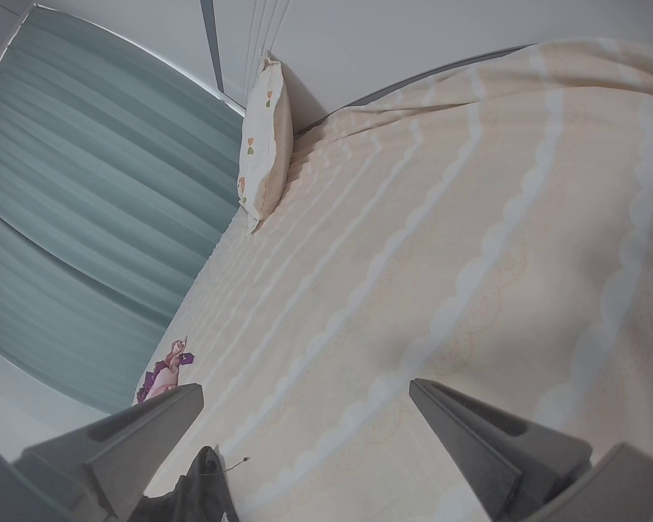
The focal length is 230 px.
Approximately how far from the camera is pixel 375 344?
6.10 inches

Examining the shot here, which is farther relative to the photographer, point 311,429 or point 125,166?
point 125,166

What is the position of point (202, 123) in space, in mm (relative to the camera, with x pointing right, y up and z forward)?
(-756, 880, 1185)

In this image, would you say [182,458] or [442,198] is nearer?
[442,198]

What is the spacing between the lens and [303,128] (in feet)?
2.28

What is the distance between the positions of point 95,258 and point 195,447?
1735 millimetres

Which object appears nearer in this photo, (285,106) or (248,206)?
(285,106)

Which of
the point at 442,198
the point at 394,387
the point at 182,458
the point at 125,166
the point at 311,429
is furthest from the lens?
the point at 125,166

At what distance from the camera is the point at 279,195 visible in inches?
21.84

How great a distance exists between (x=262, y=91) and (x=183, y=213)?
117.4 cm

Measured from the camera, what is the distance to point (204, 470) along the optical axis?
0.546ft

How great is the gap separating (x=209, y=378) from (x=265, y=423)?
21.1 cm

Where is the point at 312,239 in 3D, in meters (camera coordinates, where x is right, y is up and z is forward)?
(-0.019, 0.029, 0.310)

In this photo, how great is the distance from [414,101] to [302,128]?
1.689 ft

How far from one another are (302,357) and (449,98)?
1.088 feet

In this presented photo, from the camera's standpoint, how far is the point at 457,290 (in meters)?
0.13

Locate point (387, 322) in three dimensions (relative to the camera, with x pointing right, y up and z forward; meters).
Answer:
(0.044, -0.043, 0.158)

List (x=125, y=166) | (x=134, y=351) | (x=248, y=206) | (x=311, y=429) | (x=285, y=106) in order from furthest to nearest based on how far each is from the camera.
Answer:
(x=134, y=351)
(x=125, y=166)
(x=248, y=206)
(x=285, y=106)
(x=311, y=429)

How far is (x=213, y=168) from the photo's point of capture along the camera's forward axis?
1320 mm

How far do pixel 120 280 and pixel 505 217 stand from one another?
2.00m

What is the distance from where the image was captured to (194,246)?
1.44 metres

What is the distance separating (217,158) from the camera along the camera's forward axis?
4.275 ft

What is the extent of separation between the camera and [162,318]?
1492 mm
